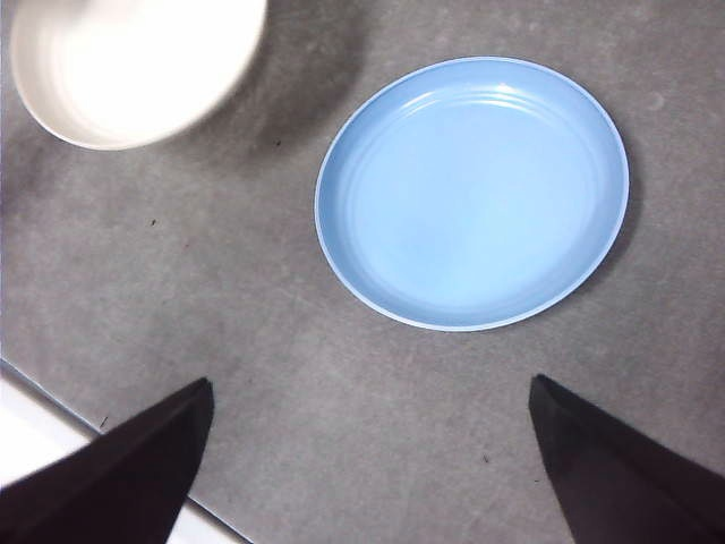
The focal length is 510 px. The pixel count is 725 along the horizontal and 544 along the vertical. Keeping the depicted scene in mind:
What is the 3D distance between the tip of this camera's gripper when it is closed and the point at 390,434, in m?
0.200

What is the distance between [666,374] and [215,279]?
0.302m

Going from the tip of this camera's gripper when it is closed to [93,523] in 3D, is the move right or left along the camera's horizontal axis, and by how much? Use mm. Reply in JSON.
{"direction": "left", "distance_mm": 44}

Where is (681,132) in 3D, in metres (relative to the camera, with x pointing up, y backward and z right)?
(0.090, -0.332, 0.200)

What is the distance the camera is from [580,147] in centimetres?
33.5

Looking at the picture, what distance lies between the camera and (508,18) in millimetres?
402

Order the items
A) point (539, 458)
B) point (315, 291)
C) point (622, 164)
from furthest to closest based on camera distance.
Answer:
point (315, 291) > point (622, 164) > point (539, 458)

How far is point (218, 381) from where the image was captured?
1.160 feet

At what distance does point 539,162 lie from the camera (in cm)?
34.4

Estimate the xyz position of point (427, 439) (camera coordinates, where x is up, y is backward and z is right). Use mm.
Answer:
(-100, -304, 33)

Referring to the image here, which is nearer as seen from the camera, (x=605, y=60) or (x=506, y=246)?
(x=506, y=246)

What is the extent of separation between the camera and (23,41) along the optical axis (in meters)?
0.388

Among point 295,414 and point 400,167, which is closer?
point 295,414

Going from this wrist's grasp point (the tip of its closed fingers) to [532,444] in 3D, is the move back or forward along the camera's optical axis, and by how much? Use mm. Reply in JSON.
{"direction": "forward", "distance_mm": 165}

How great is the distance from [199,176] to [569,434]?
1.265 feet

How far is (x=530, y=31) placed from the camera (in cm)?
39.2

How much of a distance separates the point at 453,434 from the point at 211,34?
0.362 m

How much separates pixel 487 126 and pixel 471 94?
29 mm

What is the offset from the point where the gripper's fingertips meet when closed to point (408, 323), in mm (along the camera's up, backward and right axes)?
(-3, -194, 22)

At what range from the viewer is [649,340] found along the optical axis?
292 millimetres

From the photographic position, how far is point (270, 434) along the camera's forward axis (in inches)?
12.99

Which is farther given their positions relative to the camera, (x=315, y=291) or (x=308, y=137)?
(x=308, y=137)

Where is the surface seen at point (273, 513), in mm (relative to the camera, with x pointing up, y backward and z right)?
(-148, -311, -59)

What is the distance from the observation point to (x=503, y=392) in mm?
302

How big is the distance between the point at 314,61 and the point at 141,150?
0.171 m

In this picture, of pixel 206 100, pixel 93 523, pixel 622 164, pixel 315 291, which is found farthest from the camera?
pixel 206 100

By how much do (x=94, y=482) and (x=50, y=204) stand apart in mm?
463
